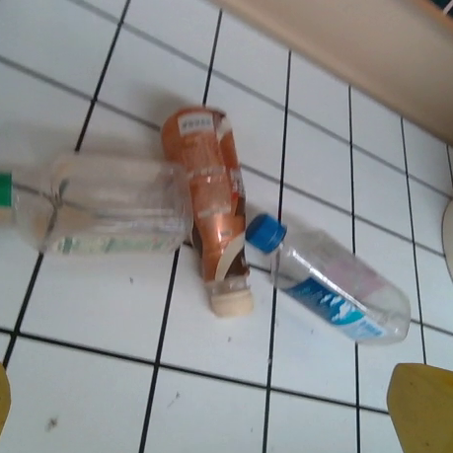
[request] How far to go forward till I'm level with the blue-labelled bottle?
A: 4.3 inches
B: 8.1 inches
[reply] B
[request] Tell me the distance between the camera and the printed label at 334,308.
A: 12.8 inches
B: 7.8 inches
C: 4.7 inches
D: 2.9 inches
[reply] A
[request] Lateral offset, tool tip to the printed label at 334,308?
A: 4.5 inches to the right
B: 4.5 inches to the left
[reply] A
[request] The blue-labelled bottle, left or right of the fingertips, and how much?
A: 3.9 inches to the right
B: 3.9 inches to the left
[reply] A
